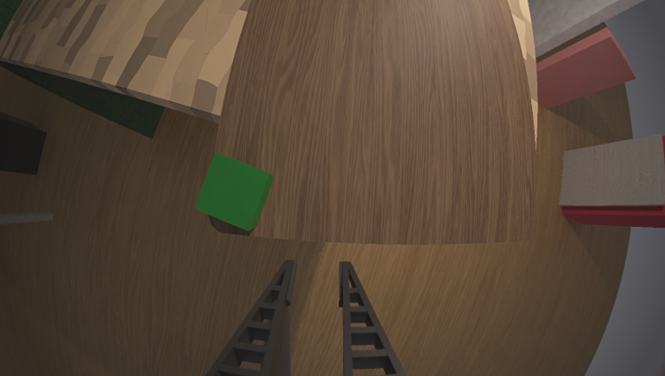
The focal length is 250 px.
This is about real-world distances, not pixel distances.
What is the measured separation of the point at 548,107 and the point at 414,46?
202.3 cm

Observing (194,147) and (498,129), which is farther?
(194,147)

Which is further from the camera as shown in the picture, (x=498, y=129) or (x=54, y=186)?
(x=54, y=186)

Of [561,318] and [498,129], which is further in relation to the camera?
[561,318]

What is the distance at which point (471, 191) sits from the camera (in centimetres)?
24.2

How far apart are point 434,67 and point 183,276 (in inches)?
50.74

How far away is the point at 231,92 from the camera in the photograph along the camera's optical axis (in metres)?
0.209

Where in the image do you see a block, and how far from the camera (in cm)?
(234, 191), 16.7 cm

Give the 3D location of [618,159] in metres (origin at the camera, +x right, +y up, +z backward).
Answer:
(1.926, 0.178, -0.919)

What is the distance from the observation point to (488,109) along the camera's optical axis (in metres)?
0.251

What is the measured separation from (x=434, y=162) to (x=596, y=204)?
1904 mm

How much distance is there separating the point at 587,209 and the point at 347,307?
215.5cm

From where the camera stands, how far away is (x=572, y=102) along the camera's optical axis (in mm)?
1530

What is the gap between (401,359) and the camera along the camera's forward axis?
1193 millimetres

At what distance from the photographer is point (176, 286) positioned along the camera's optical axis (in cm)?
103.4

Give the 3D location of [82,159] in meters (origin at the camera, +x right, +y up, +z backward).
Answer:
(-1.434, 0.151, -0.955)

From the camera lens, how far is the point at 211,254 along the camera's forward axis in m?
1.072

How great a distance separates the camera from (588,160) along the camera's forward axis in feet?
3.922
